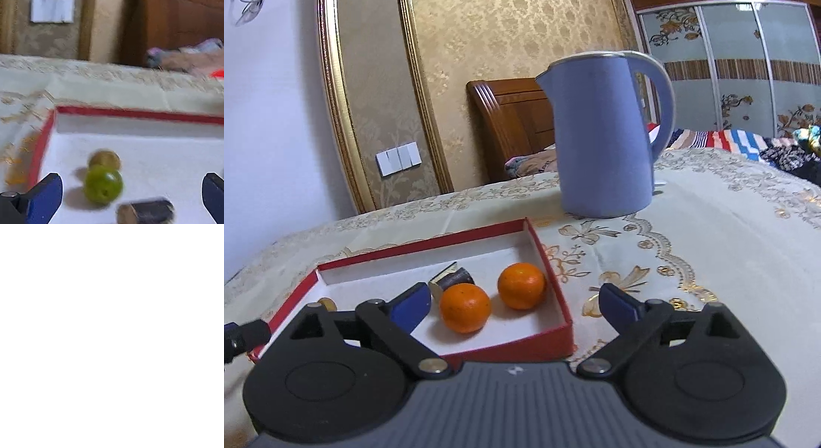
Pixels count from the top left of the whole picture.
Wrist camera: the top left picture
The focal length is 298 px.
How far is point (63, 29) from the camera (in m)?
1.045
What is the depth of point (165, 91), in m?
0.578
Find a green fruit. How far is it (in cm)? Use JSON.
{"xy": [103, 185], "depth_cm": 23.2}
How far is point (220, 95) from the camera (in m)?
0.604
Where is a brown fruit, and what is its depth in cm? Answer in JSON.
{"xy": [104, 160], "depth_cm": 27.1}
